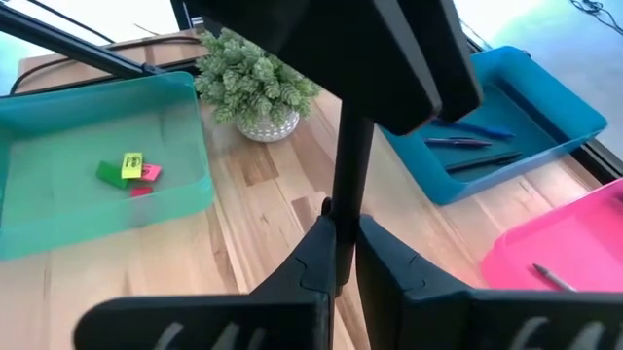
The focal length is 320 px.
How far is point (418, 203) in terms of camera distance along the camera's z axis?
1.297 ft

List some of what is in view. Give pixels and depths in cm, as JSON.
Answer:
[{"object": "black pen", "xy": [347, 175], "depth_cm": 9.6}]

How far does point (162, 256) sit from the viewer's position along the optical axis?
34.1 centimetres

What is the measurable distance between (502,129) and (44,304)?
602 millimetres

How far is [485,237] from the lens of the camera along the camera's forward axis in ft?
1.222

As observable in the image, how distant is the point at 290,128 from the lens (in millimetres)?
424

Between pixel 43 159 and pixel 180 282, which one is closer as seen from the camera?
pixel 180 282

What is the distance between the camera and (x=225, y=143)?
17.03 inches

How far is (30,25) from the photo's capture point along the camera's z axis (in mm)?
324

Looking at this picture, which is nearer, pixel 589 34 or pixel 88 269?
pixel 88 269

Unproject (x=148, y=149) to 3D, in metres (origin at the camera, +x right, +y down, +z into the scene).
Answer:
(-0.225, -0.036, 0.417)

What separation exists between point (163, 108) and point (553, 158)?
554mm

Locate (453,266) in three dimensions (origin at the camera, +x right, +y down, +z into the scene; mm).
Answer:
(152, 101, 351)

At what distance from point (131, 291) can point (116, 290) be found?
1.6 centimetres

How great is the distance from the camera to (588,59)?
215.1 centimetres

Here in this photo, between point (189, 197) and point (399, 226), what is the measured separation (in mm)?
243

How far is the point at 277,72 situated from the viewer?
13.86 inches

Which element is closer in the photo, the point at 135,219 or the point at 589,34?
the point at 135,219
